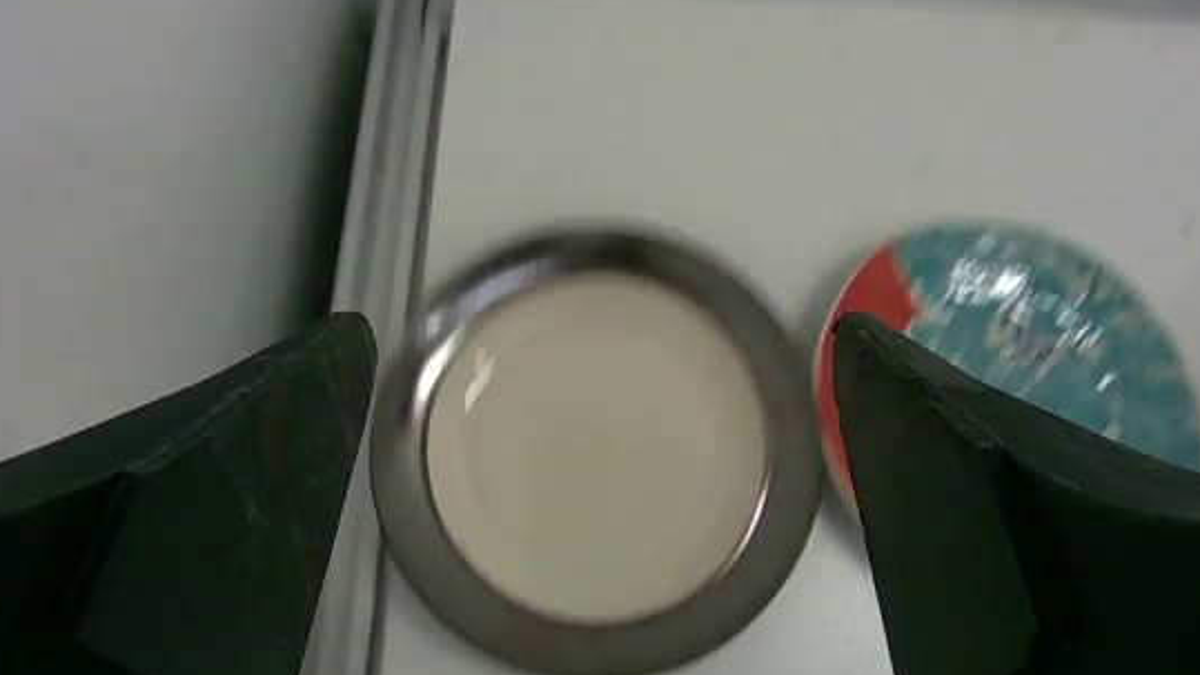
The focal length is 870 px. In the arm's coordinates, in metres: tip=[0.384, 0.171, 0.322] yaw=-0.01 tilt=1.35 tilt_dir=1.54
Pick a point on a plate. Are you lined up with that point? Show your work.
Plate: pixel (597, 466)
Going straight down, the gripper lands at: (576, 551)
Offset right in the picture ~ 0.011 m
Offset up in the picture ~ 0.041 m
Picture right, in the arm's axes = (cos(yaw), sin(yaw)) = (cos(-0.01), sin(-0.01)) = (1.000, -0.010)
Picture up, in the arm's axes = (-sin(yaw), cos(yaw)) = (0.010, 1.000)
Move = offset right * picture right + offset up * picture up = 0.011 * (1.000, -0.010) + 0.041 * (0.010, 1.000) = (0.011, 0.041) m
Target = tip + move = (0.384, 0.171) + (0.011, 0.041) = (0.395, 0.212) m
Length of the move = sqrt(0.011**2 + 0.041**2) = 0.042 m
Lined up (within 0.02 m)? 0.042 >= 0.02, so no
